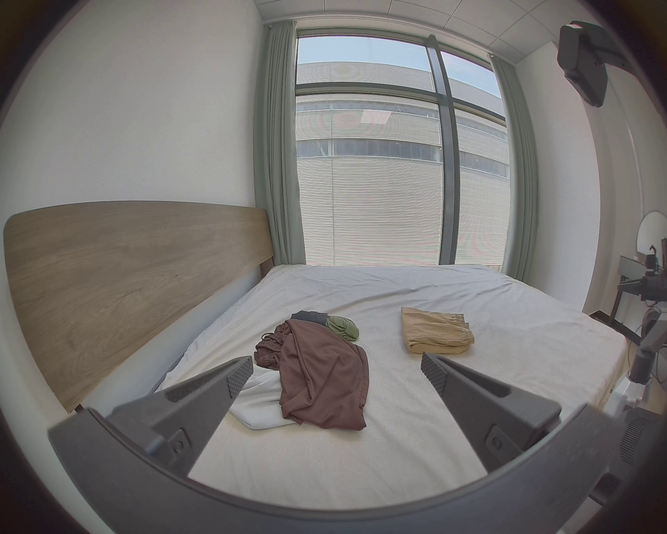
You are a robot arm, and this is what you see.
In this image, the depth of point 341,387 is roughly 1.2 ft.
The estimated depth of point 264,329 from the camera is 2.0 ft.
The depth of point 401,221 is 5.1 ft.
